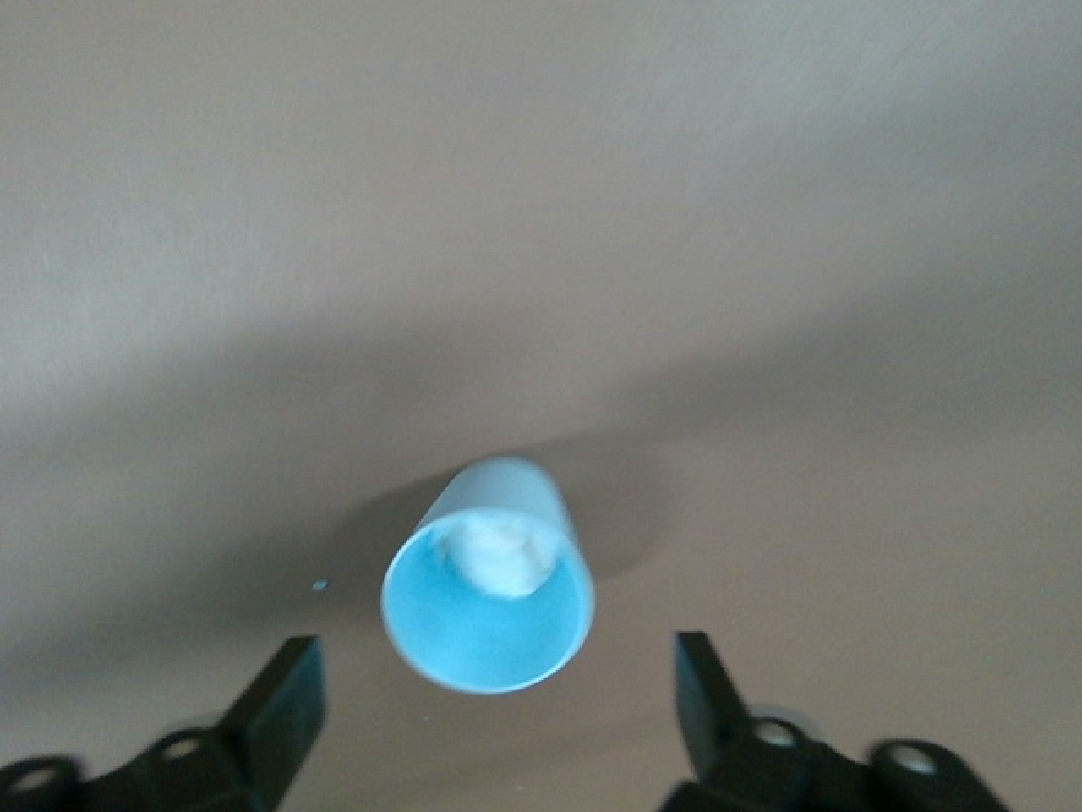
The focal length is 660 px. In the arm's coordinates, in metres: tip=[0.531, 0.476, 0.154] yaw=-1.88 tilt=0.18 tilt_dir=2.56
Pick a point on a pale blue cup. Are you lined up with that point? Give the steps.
Pale blue cup: at (491, 584)
Where the gripper would land: (525, 500)
Error right in the image ≈ -0.019 m
Error up in the image ≈ -0.055 m
Image right, in the arm's axes = (cos(yaw), sin(yaw)) = (cos(-1.88), sin(-1.88)) = (-0.304, -0.953)
Image up, in the arm's axes = (-sin(yaw), cos(yaw)) = (0.953, -0.304)
Move = error right * image right + error up * image up = -0.019 * (-0.304, -0.953) + (-0.055) * (0.953, -0.304) = (-0.047, 0.035) m
Target = tip + move = (0.531, 0.476) + (-0.047, 0.035) = (0.484, 0.511) m
Length of the move = sqrt((-0.047)^2 + 0.035^2) = 0.059 m
Lined up (within 0.02 m)? 0.059 >= 0.02, so no
